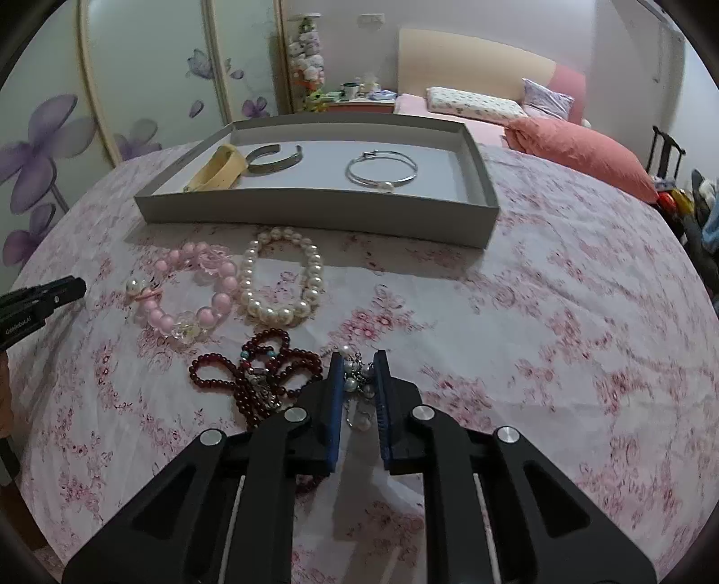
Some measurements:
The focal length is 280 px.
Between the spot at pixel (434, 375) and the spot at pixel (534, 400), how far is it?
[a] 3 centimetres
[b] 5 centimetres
b
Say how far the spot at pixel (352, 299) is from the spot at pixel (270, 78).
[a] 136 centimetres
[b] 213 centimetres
b
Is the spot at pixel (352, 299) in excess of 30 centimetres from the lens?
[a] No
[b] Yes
a
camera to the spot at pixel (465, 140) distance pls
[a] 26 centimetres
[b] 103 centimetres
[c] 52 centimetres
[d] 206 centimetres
a
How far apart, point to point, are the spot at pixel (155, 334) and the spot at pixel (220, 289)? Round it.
5 centimetres
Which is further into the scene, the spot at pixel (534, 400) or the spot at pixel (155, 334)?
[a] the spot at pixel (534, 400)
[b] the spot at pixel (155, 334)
b
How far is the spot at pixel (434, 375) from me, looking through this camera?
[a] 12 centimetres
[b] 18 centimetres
a
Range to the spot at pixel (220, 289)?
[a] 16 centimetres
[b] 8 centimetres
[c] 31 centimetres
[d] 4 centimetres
a
